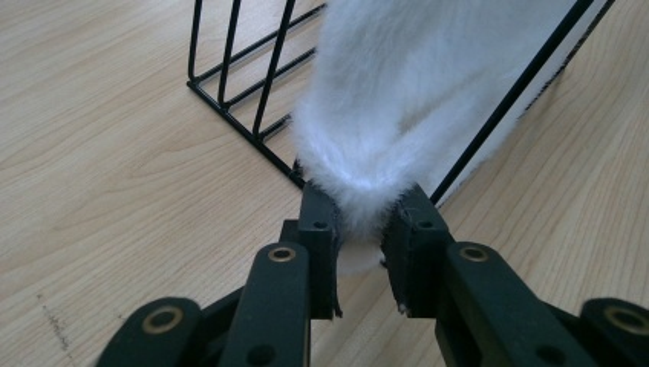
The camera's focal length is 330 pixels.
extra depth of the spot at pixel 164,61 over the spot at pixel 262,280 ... 16 centimeters
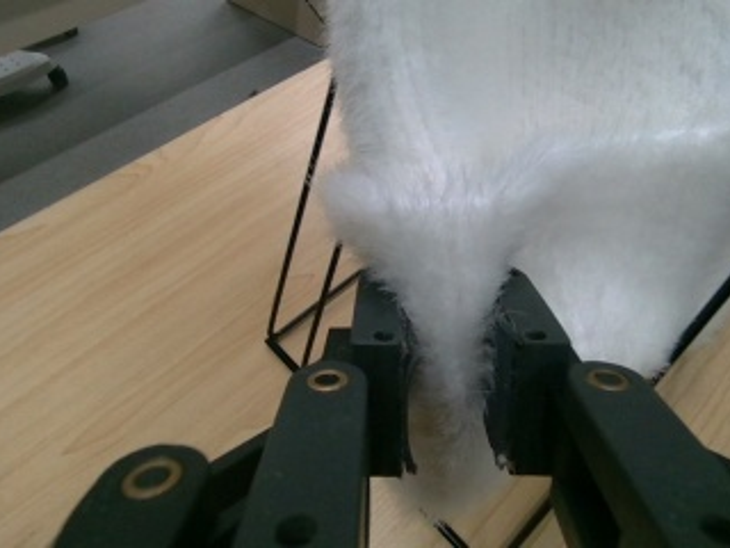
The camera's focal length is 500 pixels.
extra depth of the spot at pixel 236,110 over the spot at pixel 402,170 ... 34 centimeters
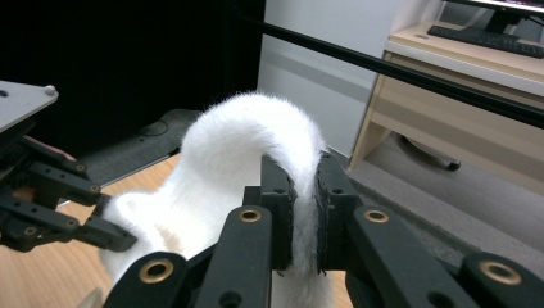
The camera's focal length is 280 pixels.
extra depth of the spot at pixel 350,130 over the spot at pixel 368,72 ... 21 centimeters
